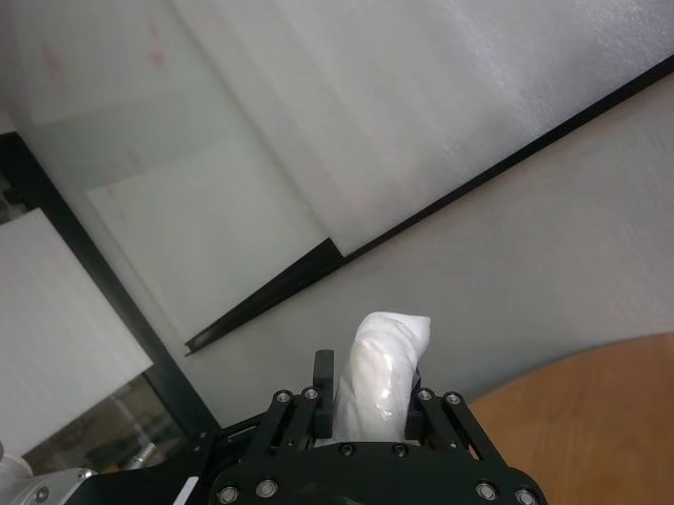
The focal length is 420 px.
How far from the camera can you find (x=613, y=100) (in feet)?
1.125

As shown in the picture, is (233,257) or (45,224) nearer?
(233,257)

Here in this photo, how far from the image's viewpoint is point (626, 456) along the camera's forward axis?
336 mm

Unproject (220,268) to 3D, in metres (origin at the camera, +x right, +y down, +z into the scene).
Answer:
(-0.317, 0.038, 1.133)

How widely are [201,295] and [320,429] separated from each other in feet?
4.198

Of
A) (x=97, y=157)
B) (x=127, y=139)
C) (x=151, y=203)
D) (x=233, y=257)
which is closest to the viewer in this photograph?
(x=233, y=257)

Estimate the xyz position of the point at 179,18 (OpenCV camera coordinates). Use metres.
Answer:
(-0.276, -0.415, 0.722)

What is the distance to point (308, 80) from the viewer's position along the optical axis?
56.5 cm

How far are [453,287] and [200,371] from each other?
155.4 centimetres

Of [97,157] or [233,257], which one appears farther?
[97,157]

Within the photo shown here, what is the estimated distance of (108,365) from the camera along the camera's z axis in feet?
6.282

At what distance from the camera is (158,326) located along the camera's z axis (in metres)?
1.953

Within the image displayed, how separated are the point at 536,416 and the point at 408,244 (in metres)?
0.280

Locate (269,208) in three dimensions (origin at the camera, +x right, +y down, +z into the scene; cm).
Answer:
(-13.5, -9.2, 82.8)

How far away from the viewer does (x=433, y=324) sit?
0.670 metres

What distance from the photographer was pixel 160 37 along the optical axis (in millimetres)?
799

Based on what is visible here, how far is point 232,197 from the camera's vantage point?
35.78 inches

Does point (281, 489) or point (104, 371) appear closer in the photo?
point (281, 489)

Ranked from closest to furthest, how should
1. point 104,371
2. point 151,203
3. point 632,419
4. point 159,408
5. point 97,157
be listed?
point 632,419, point 151,203, point 97,157, point 104,371, point 159,408

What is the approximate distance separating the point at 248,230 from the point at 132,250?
940 mm

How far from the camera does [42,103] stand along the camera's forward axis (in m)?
1.521

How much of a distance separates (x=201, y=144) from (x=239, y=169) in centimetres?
12.7

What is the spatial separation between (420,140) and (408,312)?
12.23 inches
